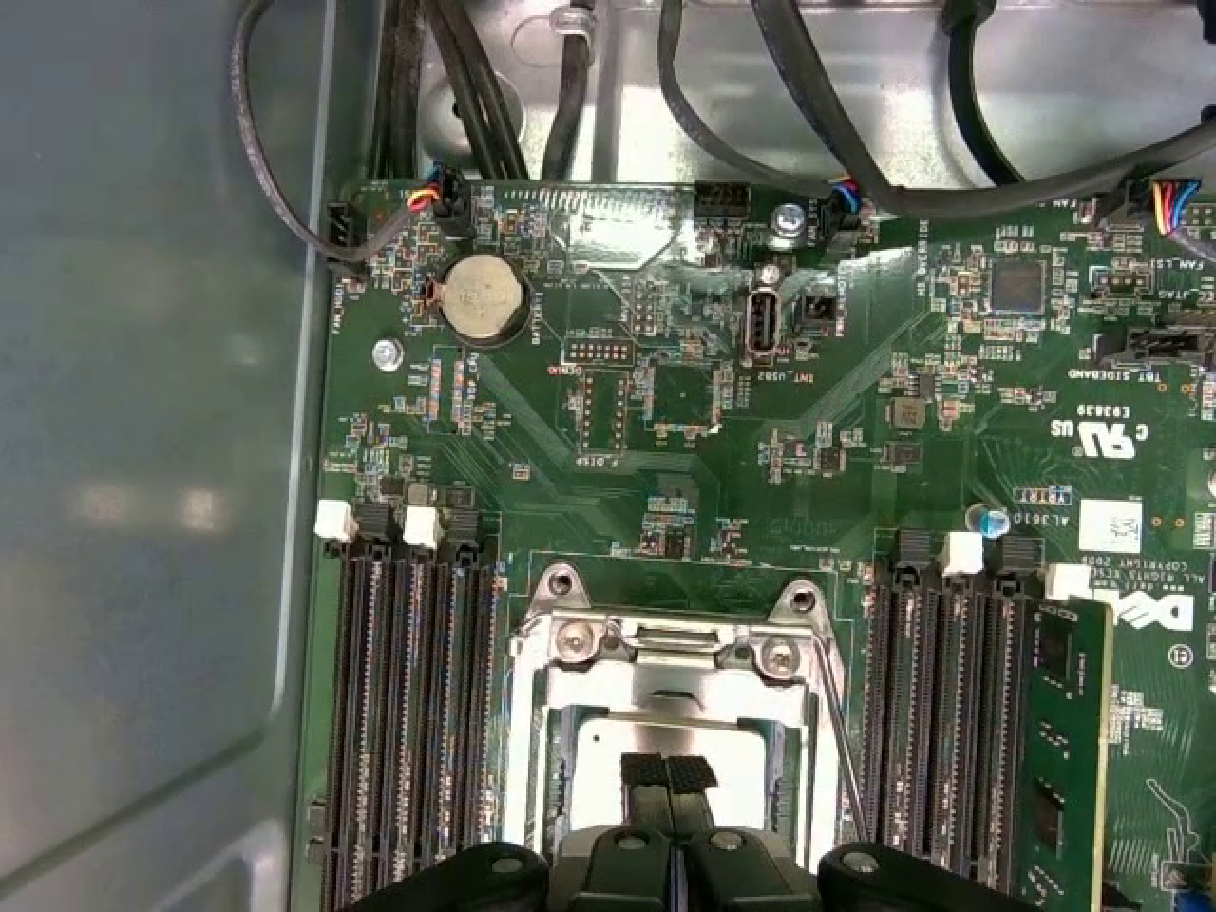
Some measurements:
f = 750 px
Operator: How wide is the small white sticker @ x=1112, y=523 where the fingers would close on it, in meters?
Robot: 0.013
